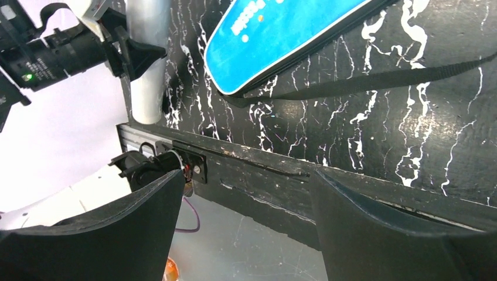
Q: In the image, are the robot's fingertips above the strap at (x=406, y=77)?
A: No.
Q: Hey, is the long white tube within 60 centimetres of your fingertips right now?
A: yes
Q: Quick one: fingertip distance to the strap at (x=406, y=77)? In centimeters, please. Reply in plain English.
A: I estimate 23.2 centimetres.
